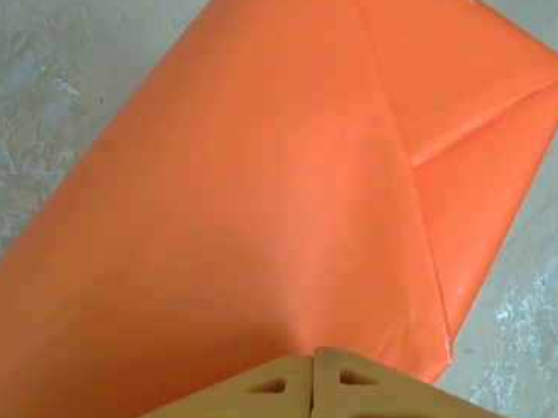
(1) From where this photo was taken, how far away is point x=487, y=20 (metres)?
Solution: The camera is 0.109 m from point x=487, y=20.
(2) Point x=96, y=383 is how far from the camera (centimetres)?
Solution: 8.8 cm.
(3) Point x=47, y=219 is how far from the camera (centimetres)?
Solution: It's about 9.4 cm away.
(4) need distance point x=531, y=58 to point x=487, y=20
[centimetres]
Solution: I'd say 1.1 cm.
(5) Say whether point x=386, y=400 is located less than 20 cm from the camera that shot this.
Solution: Yes.
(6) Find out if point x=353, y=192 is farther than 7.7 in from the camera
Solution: No.
